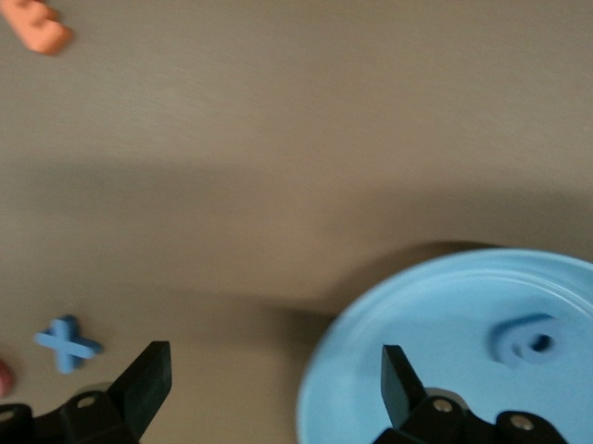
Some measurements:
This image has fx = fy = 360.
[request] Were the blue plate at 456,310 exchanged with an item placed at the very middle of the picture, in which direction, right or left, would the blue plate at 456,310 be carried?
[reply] Left.
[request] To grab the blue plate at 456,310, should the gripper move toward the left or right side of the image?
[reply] Right.
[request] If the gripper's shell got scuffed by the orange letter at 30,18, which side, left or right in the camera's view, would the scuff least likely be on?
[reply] Right.
